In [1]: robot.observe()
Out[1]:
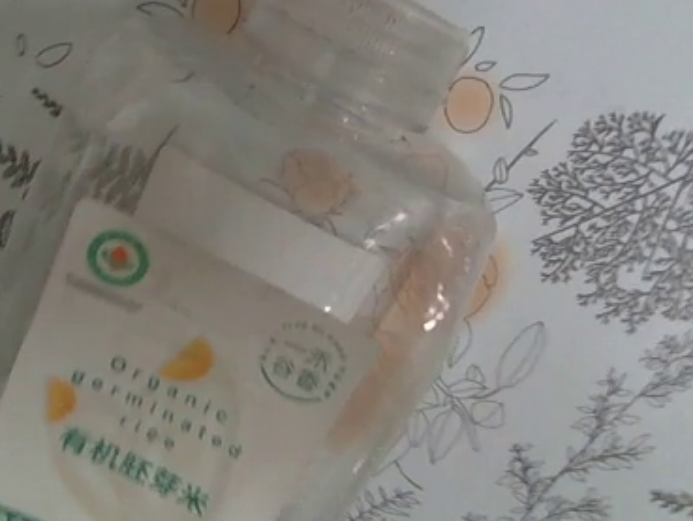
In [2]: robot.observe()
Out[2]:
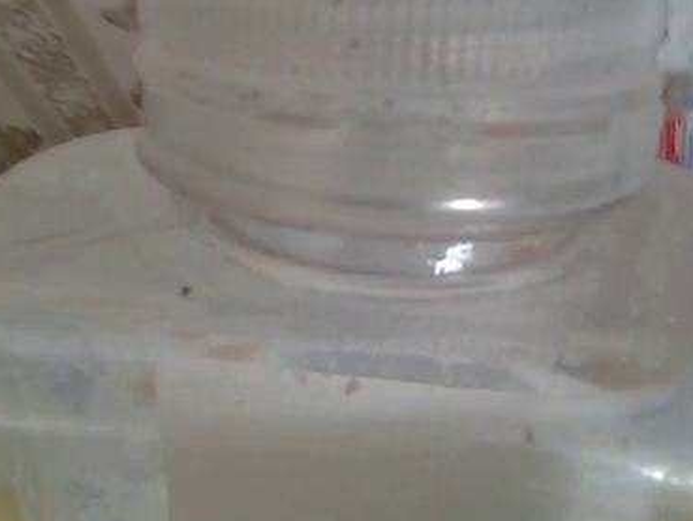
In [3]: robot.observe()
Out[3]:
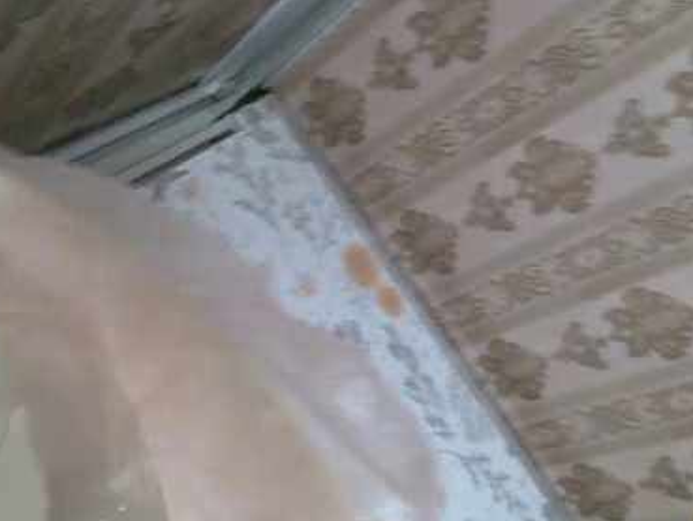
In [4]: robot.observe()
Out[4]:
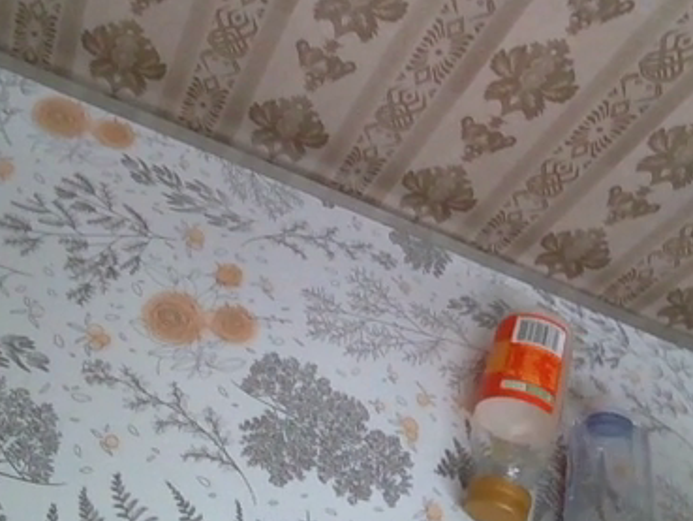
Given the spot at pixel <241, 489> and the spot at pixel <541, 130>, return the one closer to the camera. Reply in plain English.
Between the spot at pixel <241, 489> and the spot at pixel <541, 130>, the one more in the foreground is the spot at pixel <241, 489>.
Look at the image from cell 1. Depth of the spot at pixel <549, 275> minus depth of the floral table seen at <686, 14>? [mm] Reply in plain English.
Depth-wise, the spot at pixel <549, 275> exceeds the floral table seen at <686, 14> by 24 millimetres.
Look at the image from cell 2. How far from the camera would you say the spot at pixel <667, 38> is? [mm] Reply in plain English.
From the lens, the spot at pixel <667, 38> is about 509 millimetres away.
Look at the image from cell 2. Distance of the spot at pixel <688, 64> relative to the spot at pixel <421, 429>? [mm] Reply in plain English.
The segment joining the spot at pixel <421, 429> and the spot at pixel <688, 64> has a length of 453 millimetres.
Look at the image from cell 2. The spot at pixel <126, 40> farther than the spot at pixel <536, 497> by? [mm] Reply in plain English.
The distance from the camera to the spot at pixel <126, 40> exceeds that to the spot at pixel <536, 497> by 345 millimetres.
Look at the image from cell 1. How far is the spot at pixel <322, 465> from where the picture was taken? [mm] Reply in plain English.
The camera depth at the spot at pixel <322, 465> is 144 millimetres.
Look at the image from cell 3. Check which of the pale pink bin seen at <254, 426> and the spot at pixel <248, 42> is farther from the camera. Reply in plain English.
Comparing the spot at pixel <248, 42> and the pale pink bin seen at <254, 426>, the more distant object is the spot at pixel <248, 42>.
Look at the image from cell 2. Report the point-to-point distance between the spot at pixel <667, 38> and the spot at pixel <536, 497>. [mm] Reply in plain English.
distance from the spot at pixel <667, 38> to the spot at pixel <536, 497> is roughly 464 millimetres
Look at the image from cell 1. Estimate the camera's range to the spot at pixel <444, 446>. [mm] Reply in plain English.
From where the picture was taken, the spot at pixel <444, 446> is about 202 millimetres away.
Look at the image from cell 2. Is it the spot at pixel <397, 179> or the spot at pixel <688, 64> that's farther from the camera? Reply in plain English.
Given the spot at pixel <397, 179> and the spot at pixel <688, 64>, the farther one from the lens is the spot at pixel <688, 64>.
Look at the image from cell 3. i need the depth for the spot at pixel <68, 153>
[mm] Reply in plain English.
The z-distance from the camera to the spot at pixel <68, 153> is 506 millimetres.
